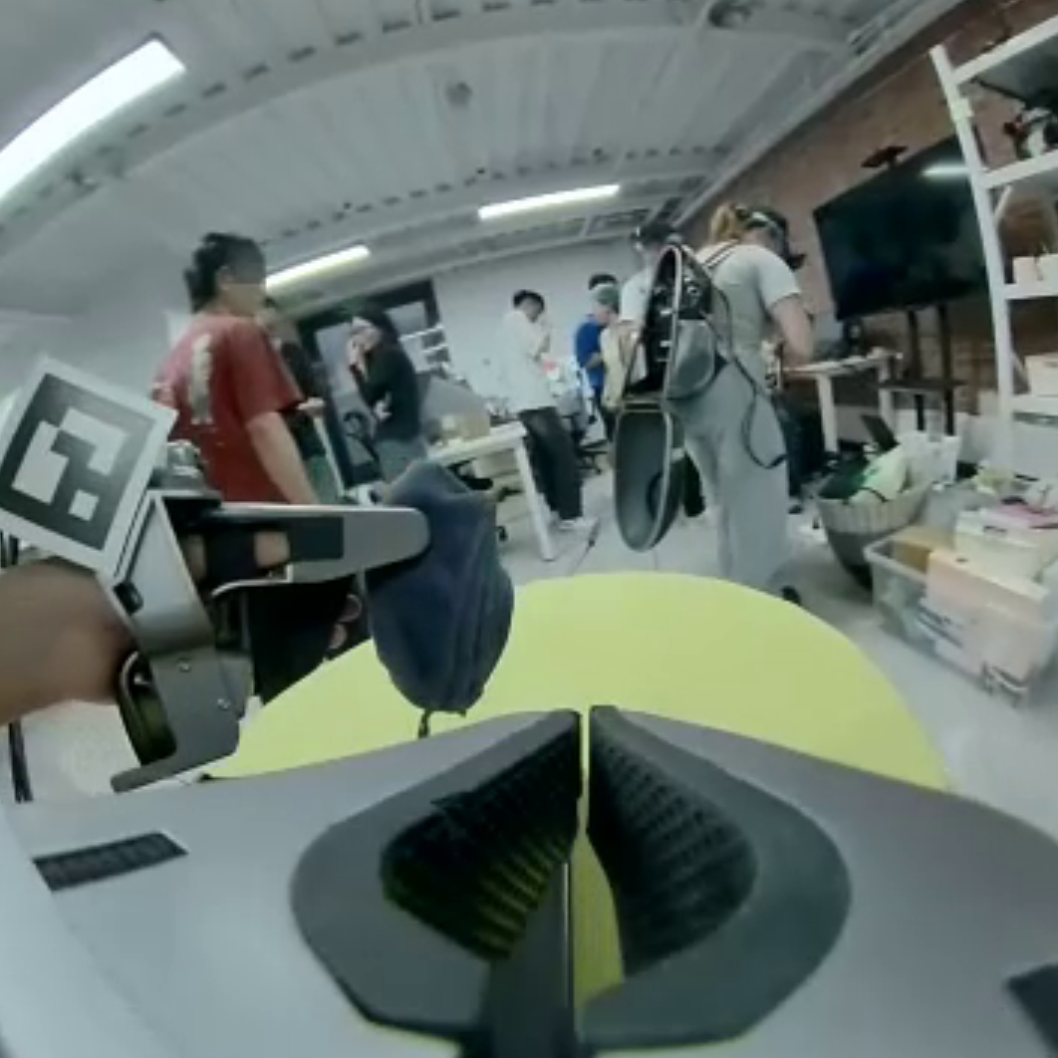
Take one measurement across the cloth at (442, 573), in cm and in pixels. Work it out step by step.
Real size ≈ 13.6 cm
Edge pixels: (426, 712), (455, 475)
Size in pixels = sqrt((455 - 426)^2 + (712 - 475)^2) = 239 px
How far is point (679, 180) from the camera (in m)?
4.584
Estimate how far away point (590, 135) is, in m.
3.342
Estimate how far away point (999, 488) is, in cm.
140.9
